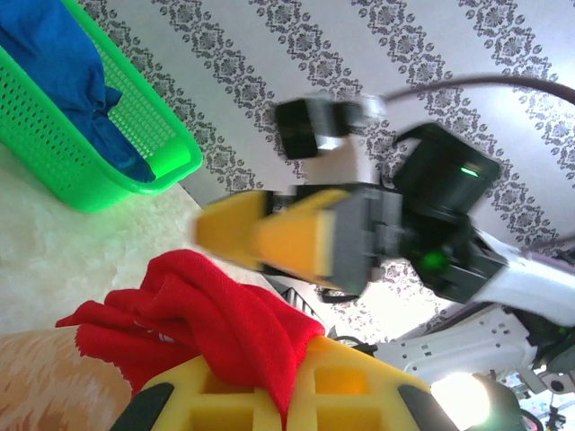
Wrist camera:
Is the spot at (18, 89) or the spot at (549, 336) the nearer one?

The spot at (18, 89).

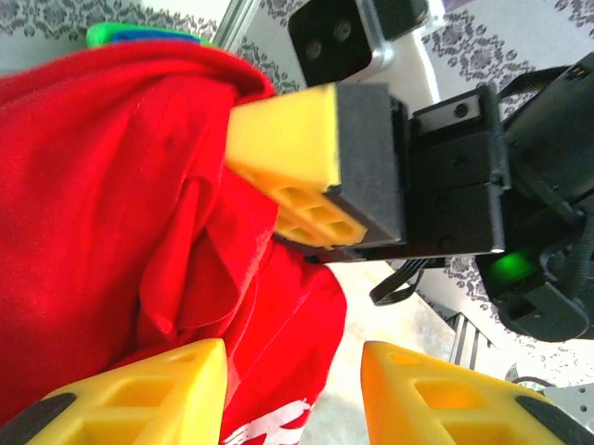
Is the spot at (540, 158) or the spot at (180, 67) the nearer one?

The spot at (180, 67).

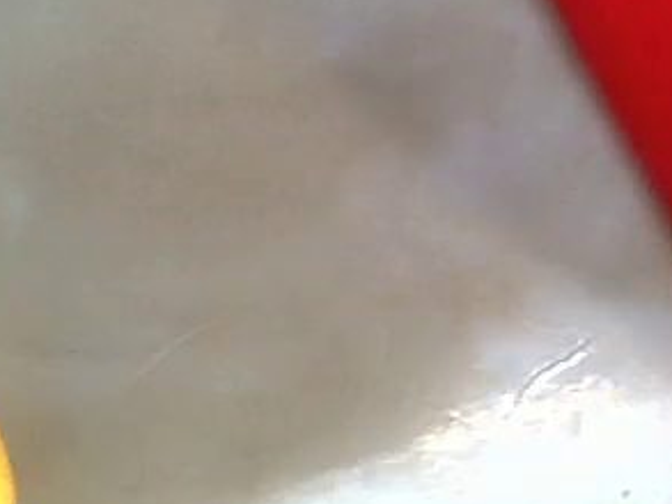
Is the spot at (191, 253) or the spot at (624, 381) the nearer one?

The spot at (191, 253).

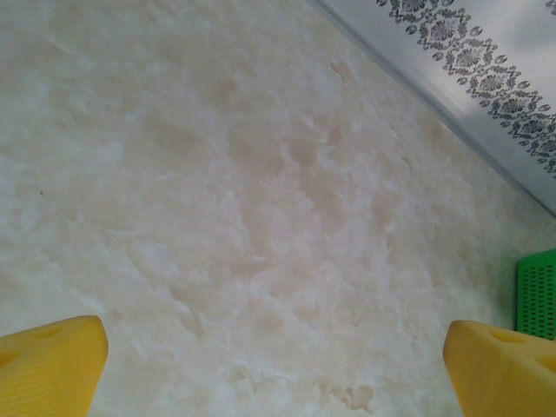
Is the spot at (355, 334) or the spot at (477, 232) the nearer one?

The spot at (355, 334).

